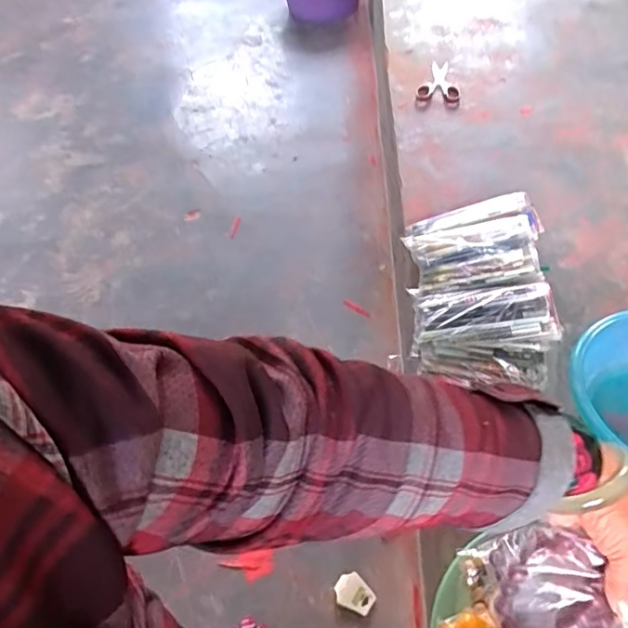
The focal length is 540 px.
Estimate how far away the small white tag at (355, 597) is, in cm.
72.3
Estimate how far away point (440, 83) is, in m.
1.121
